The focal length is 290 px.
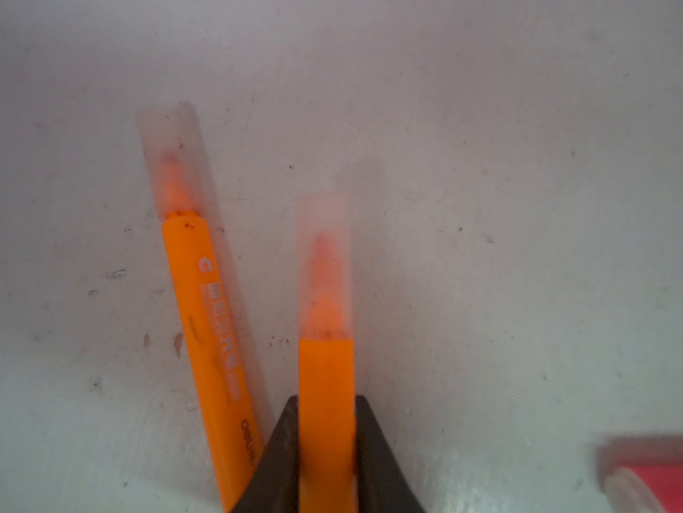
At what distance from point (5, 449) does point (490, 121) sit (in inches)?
8.14

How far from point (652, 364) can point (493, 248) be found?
0.058 m

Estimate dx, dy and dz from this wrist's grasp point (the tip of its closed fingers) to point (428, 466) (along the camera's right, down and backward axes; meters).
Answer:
(0.035, 0.015, -0.003)

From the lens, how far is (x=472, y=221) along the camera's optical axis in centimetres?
10.1

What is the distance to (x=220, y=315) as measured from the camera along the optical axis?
93mm

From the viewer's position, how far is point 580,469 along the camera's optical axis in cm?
9.5

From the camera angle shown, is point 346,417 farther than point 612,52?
No

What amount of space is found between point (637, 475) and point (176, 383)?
145 mm

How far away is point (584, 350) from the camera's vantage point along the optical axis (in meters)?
0.097

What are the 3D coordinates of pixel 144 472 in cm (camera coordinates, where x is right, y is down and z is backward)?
(-7.0, 7.1, -9.8)

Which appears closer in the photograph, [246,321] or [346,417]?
[346,417]

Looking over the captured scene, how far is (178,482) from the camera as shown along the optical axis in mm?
98

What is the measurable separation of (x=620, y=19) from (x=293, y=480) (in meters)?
0.173

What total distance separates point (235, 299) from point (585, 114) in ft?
0.446

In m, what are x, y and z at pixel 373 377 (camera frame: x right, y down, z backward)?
(0.011, 0.039, -0.100)

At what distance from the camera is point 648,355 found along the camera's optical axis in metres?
0.096

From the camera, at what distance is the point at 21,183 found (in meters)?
0.106

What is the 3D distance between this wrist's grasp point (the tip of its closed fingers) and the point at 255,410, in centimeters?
2.5

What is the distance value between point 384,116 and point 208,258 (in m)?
0.078

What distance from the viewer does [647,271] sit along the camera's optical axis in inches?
3.86

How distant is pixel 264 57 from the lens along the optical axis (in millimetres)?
107

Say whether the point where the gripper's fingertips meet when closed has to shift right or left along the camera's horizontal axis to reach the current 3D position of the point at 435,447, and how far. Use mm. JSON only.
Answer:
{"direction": "right", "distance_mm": 37}

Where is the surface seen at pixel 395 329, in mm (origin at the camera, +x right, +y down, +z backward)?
(18, 23, -100)

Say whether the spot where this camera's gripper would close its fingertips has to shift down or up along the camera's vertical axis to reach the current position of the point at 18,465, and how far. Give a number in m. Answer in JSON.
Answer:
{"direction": "down", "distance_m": 0.021}
